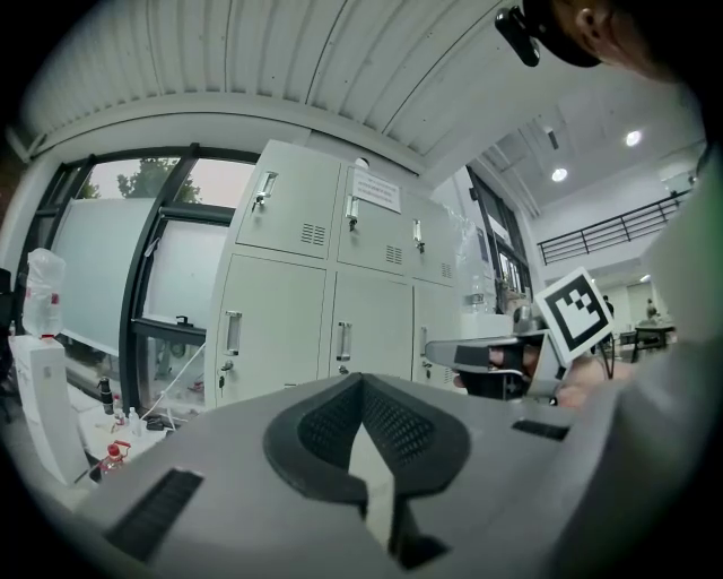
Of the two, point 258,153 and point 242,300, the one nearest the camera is point 242,300.
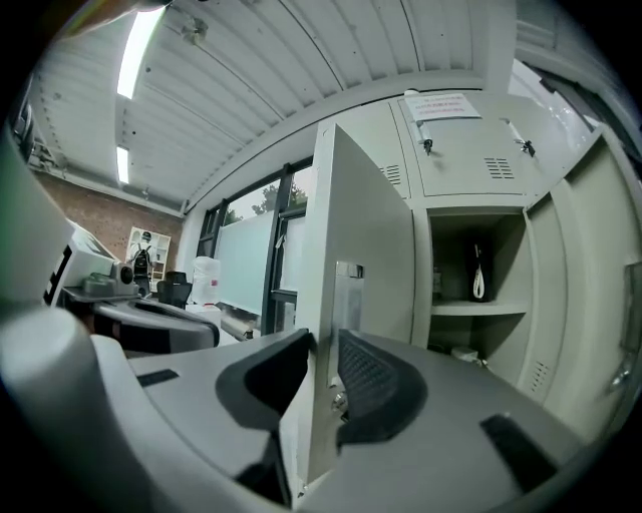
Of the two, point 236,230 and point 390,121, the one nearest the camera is point 390,121.
